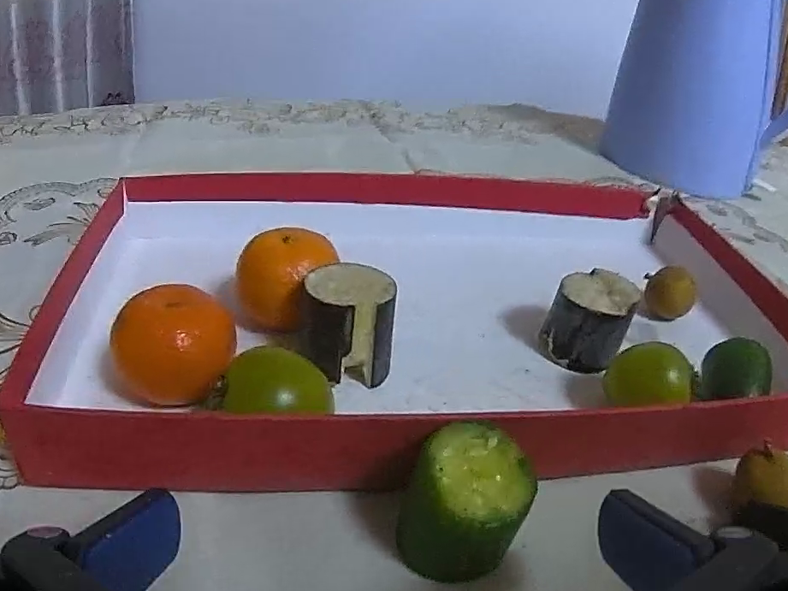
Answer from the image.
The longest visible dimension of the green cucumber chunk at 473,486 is 0.045 m.
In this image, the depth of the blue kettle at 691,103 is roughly 0.474 m.
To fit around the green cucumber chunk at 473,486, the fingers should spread 0.031 m.
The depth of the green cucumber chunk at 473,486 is 0.158 m.
